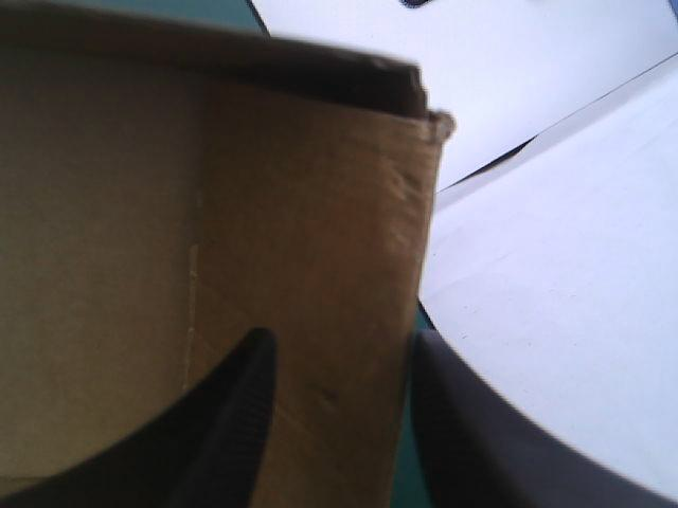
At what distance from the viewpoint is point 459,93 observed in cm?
32.4

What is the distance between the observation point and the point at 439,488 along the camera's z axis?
0.320ft

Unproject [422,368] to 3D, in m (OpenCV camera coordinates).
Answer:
(0.017, 0.029, 0.108)

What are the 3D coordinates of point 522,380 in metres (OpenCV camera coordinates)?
(0.119, 0.097, 0.340)

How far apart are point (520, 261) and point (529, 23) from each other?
0.151 m

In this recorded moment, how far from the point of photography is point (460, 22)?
1.058 ft

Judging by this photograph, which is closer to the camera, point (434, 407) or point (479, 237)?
point (434, 407)

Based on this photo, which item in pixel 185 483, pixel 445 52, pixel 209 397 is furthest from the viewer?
pixel 445 52

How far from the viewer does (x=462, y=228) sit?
0.330 metres

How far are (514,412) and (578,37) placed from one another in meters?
0.321

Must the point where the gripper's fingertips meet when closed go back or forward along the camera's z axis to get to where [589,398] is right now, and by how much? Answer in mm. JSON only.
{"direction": "forward", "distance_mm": 226}

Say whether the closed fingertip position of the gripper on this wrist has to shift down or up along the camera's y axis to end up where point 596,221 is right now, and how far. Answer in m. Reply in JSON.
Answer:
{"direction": "up", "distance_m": 0.037}

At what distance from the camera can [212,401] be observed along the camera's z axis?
0.282 ft

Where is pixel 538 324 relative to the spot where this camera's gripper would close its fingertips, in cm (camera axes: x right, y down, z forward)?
(12.8, 2.9, 21.8)

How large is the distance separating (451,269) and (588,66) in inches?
6.23

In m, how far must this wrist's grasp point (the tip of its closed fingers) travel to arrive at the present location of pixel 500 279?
0.236

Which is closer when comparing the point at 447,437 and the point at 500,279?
the point at 447,437

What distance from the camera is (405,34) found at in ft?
1.034

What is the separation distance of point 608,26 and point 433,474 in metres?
0.338

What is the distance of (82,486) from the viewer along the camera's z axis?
0.062 metres

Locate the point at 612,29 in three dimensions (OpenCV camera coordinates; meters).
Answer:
(0.178, -0.130, 0.342)

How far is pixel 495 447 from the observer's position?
0.074 meters

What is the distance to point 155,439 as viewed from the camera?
0.245 ft

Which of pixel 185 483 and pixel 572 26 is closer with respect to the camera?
pixel 185 483

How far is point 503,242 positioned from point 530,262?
0.88 inches

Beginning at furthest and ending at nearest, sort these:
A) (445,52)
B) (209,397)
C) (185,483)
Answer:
(445,52)
(209,397)
(185,483)
